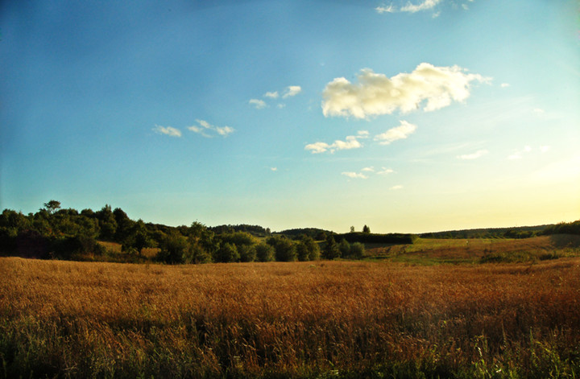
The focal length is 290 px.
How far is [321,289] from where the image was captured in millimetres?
9703

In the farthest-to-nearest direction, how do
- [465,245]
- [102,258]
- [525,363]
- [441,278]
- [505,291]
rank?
[465,245]
[102,258]
[441,278]
[505,291]
[525,363]

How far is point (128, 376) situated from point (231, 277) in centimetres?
1071

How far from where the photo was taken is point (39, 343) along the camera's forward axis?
4.88 metres

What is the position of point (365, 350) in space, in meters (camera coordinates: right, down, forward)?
(1.19, 2.55, 4.58)

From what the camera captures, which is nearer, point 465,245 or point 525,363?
point 525,363

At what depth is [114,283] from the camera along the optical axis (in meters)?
11.8

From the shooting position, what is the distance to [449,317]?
18.6 ft

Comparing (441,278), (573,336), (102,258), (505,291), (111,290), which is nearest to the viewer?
(573,336)

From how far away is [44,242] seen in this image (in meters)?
46.8

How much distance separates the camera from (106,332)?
17.3 ft

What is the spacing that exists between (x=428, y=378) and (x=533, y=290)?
611 cm

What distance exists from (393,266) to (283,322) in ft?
69.2

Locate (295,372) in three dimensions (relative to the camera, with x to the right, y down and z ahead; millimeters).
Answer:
(69, 2398, 3797)

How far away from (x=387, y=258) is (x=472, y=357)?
58.3m

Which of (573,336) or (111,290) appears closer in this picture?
(573,336)

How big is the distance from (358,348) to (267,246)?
2432 inches

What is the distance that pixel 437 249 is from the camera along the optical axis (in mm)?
58844

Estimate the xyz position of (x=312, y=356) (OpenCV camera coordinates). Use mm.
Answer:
(339, 2553, 4434)

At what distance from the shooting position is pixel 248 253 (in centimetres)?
5816

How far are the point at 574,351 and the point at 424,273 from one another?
37.3 feet

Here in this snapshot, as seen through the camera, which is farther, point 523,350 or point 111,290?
point 111,290

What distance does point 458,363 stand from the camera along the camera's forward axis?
376cm
